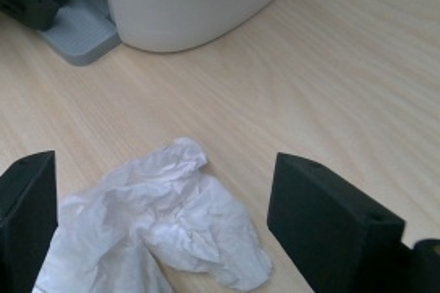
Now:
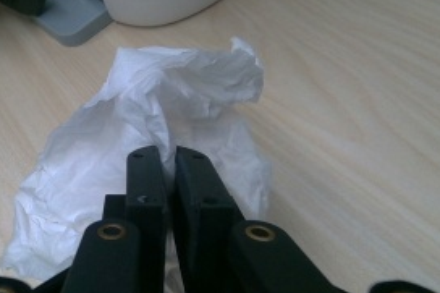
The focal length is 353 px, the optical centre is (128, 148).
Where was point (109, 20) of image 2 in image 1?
[118, 41]
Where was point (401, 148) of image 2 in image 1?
[397, 196]
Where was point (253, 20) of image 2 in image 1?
[260, 55]
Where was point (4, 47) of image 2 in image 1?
[5, 60]
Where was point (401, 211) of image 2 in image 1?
hidden
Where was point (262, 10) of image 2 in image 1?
[270, 46]
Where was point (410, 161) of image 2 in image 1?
[404, 210]
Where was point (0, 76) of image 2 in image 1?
[2, 92]
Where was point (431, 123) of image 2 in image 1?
[423, 174]
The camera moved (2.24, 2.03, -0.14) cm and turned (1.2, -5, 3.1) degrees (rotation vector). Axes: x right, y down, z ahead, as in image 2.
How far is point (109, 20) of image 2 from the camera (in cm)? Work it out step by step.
Match in image 1: (118, 41)
Lens distortion: small
Without the rotation = (118, 41) rotated by (-1.2, 5, -3.1) degrees = (143, 49)
Shift in x = 143 − 109 = 34 px
Pixels from centre = 143 − 128 = 15 px
Depth = (focal length × move right − pixels from centre × move ahead) ÷ shift = (353 × 2.24 − 15 × (-0.14)) ÷ 34 = (790.72 − (-2.1)) ÷ 34 = 792.82 ÷ 34 = 23.3 cm
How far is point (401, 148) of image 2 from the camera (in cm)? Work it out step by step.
Match in image 1: (397, 196)
Lens distortion: small
Without the rotation = (397, 196) rotated by (-1.2, 5, -3.1) degrees = (453, 191)
Shift in x = 453 − 401 = 52 px
Pixels from centre = 453 − 128 = 325 px
Depth = (focal length × move right − pixels from centre × move ahead) ÷ shift = (353 × 2.24 − 325 × (-0.14)) ÷ 52 = (790.72 − (-45.5)) ÷ 52 = 836.22 ÷ 52 = 16.1 cm
